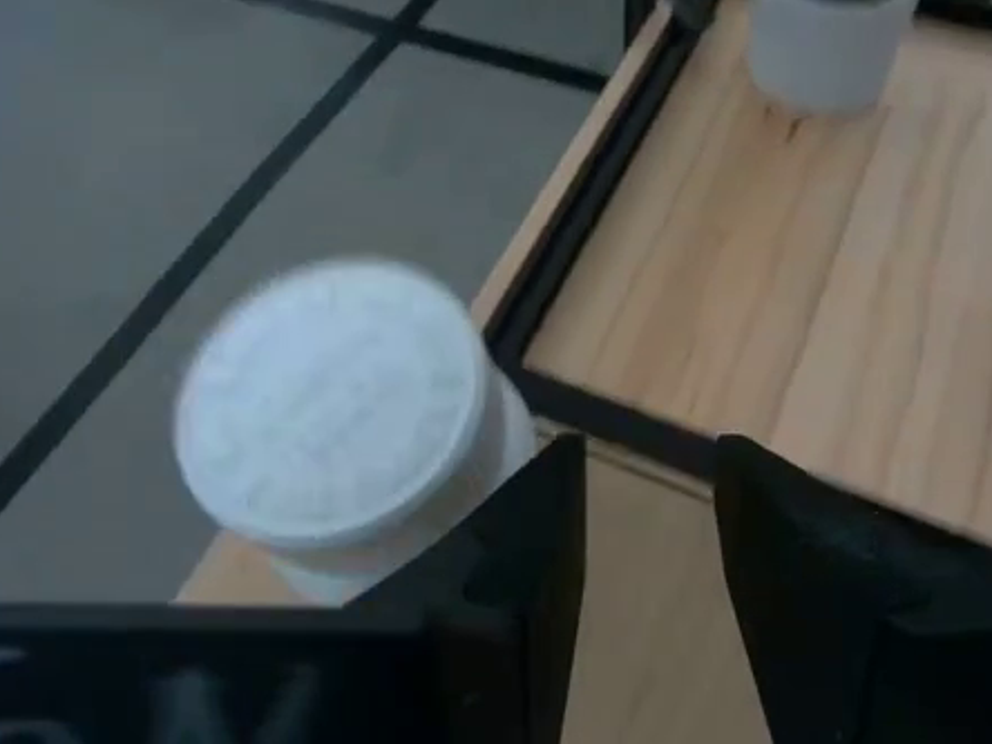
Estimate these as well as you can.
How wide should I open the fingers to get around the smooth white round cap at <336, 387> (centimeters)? around 4.2 cm
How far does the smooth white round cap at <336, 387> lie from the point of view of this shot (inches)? around 3.8 in
